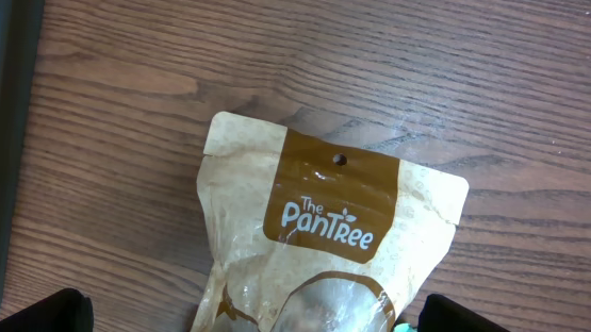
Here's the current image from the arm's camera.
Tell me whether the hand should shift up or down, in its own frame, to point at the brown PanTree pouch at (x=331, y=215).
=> You'd move down.
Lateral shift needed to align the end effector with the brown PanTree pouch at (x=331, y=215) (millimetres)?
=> Probably 43 millimetres to the right.
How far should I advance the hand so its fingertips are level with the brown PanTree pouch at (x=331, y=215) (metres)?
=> I'd say 0.087 metres.
